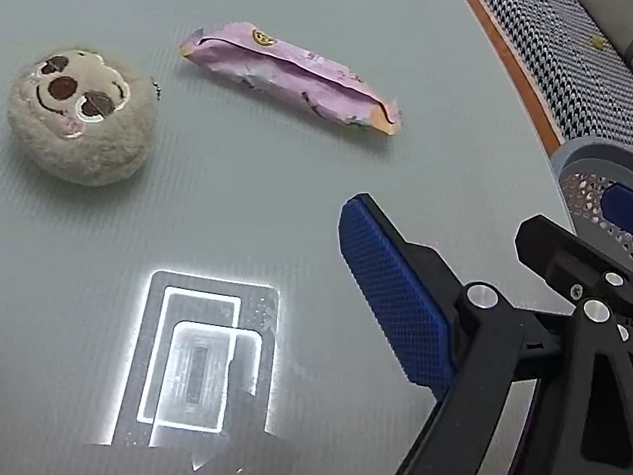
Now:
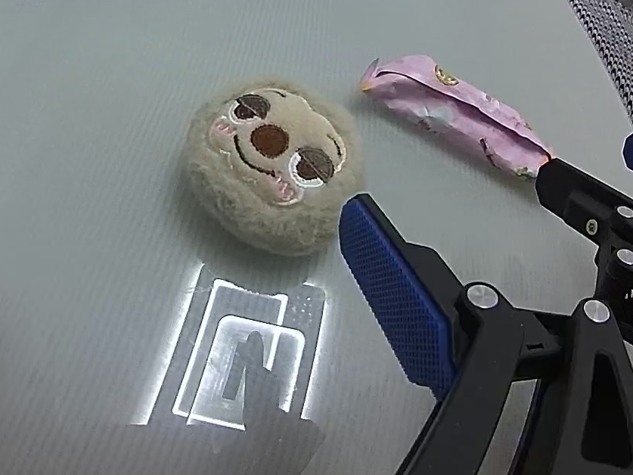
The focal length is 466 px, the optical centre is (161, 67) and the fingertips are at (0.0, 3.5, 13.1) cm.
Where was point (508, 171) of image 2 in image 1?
[336, 120]
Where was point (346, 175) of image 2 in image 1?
[125, 112]
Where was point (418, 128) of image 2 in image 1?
[242, 87]
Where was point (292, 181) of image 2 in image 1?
[76, 117]
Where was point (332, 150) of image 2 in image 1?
[114, 93]
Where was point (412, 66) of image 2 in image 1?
[231, 32]
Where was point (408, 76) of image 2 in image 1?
[226, 40]
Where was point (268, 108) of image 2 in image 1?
[66, 64]
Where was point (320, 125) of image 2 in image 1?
[107, 75]
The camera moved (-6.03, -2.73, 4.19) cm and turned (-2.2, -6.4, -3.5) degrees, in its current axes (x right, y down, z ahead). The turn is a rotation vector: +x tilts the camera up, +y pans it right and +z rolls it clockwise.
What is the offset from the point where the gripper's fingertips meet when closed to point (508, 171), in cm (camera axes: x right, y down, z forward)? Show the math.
Match in image 1: (336, 120)
Lens distortion: too large to triangulate
Depth ~ 18.8 cm
Right of the camera ~ 18.0 cm
Down from the camera ~ 5.4 cm
From the fingertips = (right, down, depth) - fingertips = (18.0, 5.4, 18.8) - (0.0, 3.5, 13.1) = (18.0, 1.9, 5.7) cm
If I closed now, would that point be between the fingertips? no
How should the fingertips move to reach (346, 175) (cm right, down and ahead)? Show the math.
Match in image 1: (125, 112)
Lens distortion: too large to triangulate
Depth ~ 15.4 cm
Right of the camera ~ 6.6 cm
Down from the camera ~ 3.8 cm
From the fingertips = (right, down, depth) - fingertips = (6.6, 3.8, 15.4) - (0.0, 3.5, 13.1) = (6.6, 0.3, 2.3) cm
If I closed now, would that point be between the fingertips? no
